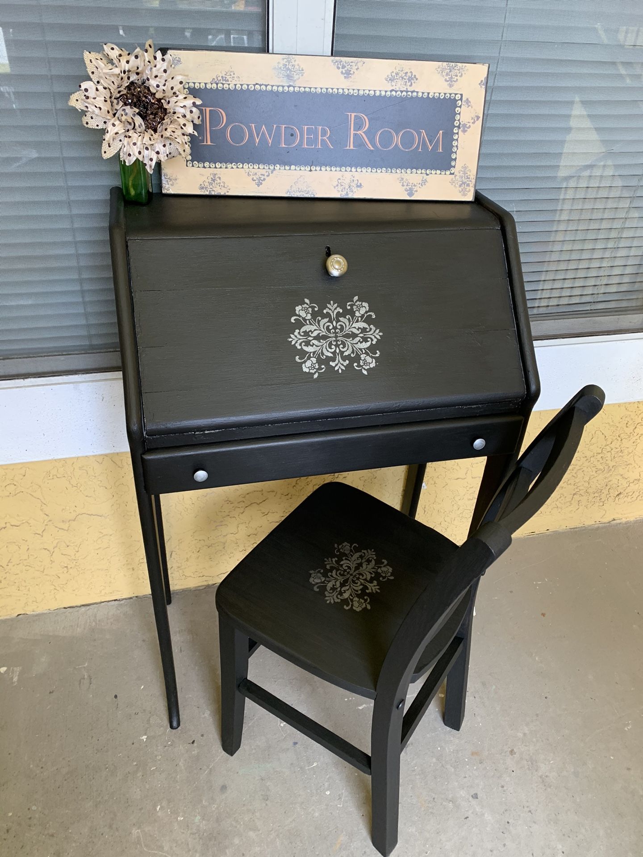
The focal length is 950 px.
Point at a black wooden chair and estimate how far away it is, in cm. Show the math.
Location: (377, 606)
Edge pixels: (226, 750), (600, 390)
Apparent size = sqrt((600 - 226)^2 + (750 - 390)^2) = 519 px
Physical size ≈ 82.3 cm
Depth = focal length * physical size / apparent size = 950 * 82.3 / 519 = 150.6 cm
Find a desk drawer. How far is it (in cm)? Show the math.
Location: (327, 452)
Edge pixels: (145, 473), (518, 432)
Apparent size = sqrt((518 - 145)^2 + (473 - 432)^2) = 375 px
Physical size ≈ 58.3 cm
Depth = focal length * physical size / apparent size = 950 * 58.3 / 375 = 147.7 cm
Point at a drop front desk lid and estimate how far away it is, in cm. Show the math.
Location: (311, 323)
Edge pixels: (122, 320), (526, 323)
Apparent size = sqrt((526 - 122)^2 + (323 - 320)^2) = 404 px
Physical size ≈ 62.1 cm
Depth = focal length * physical size / apparent size = 950 * 62.1 / 404 = 146.0 cm
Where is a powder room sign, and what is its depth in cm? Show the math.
Location: (330, 128)
Edge pixels: (199, 125), (479, 130)
Apparent size = sqrt((479 - 199)^2 + (130 - 125)^2) = 280 px
Physical size ≈ 46.1 cm
Depth = focal length * physical size / apparent size = 950 * 46.1 / 280 = 156.4 cm
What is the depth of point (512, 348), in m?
1.521
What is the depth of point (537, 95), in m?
1.767
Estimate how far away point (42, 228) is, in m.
1.671
